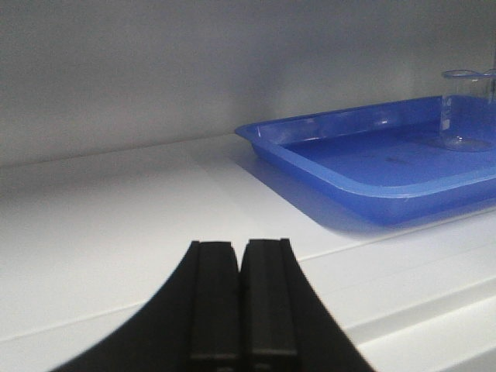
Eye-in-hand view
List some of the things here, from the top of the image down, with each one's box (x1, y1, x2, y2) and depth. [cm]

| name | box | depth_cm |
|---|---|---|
| clear glass beaker | [440, 69, 496, 152] | 37.8 |
| blue plastic tray | [236, 97, 496, 224] | 37.2 |

